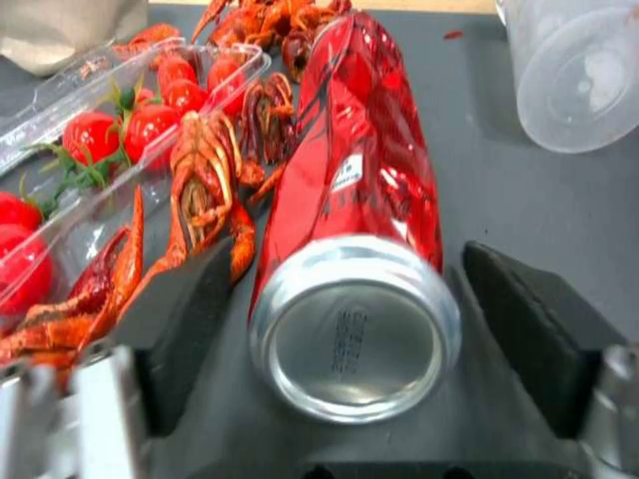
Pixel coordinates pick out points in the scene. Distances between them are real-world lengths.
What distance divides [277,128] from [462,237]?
109 mm

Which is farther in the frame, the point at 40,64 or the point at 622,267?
the point at 40,64

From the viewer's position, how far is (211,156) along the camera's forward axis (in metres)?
0.145

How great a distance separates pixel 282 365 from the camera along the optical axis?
9.5 centimetres

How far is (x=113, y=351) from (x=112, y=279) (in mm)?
62

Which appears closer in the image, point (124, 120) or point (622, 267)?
point (622, 267)

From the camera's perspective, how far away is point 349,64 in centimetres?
13.7

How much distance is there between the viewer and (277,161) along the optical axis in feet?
0.597

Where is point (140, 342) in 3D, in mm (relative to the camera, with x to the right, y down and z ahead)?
(-44, 19, 79)

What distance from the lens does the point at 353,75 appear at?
13.4 centimetres

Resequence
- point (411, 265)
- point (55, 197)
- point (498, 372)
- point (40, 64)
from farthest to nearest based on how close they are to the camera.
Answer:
point (40, 64)
point (55, 197)
point (498, 372)
point (411, 265)

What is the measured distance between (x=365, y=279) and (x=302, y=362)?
3.0 centimetres

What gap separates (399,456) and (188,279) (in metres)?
0.076

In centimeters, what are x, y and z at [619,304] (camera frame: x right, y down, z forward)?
(11.1, 1.8, 11.8)

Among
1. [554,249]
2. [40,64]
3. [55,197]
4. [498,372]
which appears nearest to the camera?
[498,372]

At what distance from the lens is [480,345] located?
11.5 cm

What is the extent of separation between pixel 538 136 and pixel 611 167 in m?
0.035

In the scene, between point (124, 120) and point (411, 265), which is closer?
point (411, 265)

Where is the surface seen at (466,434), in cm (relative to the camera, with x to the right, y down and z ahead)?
(4.5, 4.5, 9.8)

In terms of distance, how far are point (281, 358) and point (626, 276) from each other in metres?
0.135

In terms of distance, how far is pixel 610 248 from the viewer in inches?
5.21

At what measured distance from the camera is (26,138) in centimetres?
24.1

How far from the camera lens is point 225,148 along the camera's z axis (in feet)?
0.495
